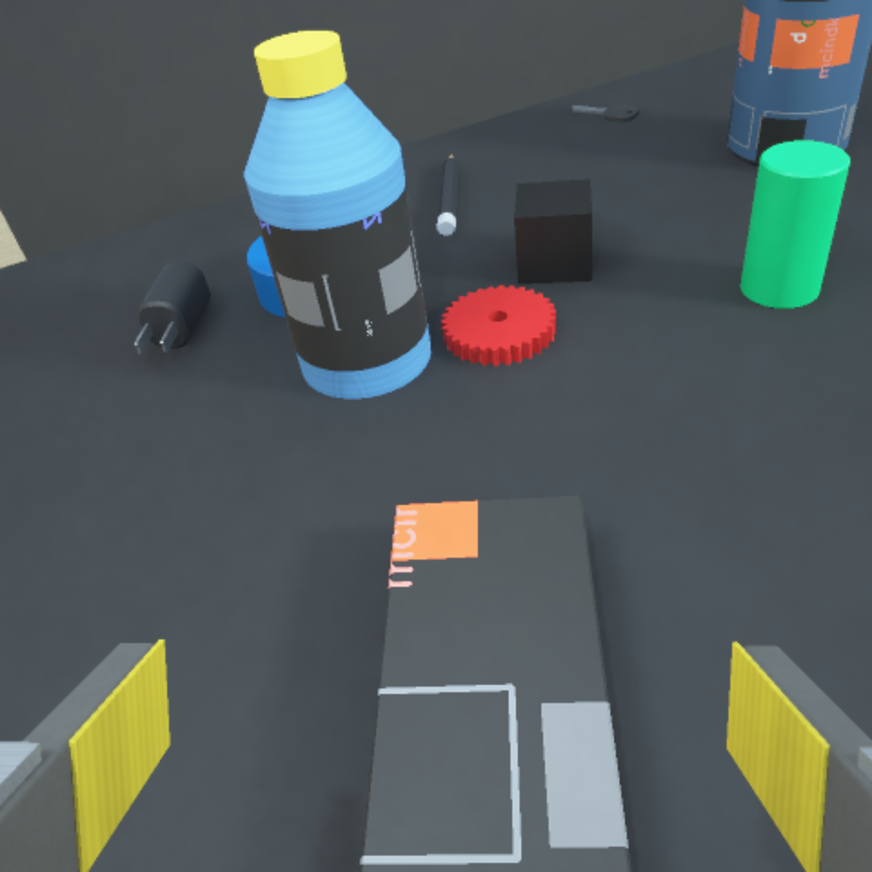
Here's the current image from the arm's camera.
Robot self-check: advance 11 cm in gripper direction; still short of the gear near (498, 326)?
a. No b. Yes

b

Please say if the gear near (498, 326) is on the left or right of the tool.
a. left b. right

b

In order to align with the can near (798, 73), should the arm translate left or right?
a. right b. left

a

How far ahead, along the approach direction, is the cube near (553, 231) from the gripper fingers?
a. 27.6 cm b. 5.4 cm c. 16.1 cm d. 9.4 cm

a

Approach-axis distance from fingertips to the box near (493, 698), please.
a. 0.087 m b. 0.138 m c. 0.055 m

a

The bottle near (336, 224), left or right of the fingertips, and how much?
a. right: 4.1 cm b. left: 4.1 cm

b

